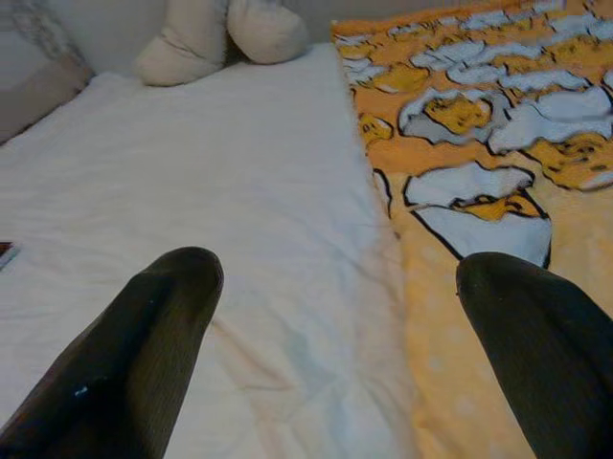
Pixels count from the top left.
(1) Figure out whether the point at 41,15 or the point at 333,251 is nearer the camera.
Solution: the point at 333,251
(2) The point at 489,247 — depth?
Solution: 30.9 cm
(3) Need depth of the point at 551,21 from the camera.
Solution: 85.0 cm
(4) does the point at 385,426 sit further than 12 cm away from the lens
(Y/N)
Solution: Y
